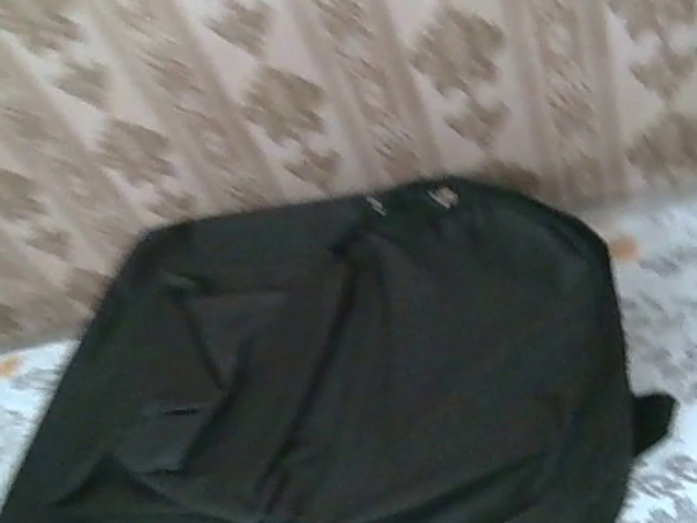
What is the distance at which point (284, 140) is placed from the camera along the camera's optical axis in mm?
608

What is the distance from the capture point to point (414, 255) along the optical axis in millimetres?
536

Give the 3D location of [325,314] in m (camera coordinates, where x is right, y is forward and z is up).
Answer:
(-0.016, 0.503, -0.037)

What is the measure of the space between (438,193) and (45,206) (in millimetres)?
373

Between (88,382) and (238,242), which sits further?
(238,242)

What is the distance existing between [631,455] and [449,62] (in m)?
0.309

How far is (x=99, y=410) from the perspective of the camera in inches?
20.08

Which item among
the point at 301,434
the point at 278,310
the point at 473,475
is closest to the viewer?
the point at 473,475

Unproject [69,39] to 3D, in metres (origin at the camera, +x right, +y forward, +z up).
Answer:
(-0.210, 0.558, 0.166)

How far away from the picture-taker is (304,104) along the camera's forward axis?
0.584 meters

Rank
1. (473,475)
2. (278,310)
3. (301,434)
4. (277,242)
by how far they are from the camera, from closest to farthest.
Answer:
1. (473,475)
2. (301,434)
3. (278,310)
4. (277,242)

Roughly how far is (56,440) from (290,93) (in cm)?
31.2

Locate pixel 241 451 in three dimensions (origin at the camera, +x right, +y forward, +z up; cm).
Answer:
(-6.4, 42.7, -11.4)

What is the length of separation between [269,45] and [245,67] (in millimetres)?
27

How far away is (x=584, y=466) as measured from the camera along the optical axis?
1.203ft

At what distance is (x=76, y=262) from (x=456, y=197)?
0.403 meters

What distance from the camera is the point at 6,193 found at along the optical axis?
0.670 metres

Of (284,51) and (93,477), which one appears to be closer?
(93,477)

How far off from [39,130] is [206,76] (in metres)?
0.160

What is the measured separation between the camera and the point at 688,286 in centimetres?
52.1

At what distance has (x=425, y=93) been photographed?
571 millimetres

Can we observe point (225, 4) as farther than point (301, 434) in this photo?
Yes

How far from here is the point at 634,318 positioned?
519mm
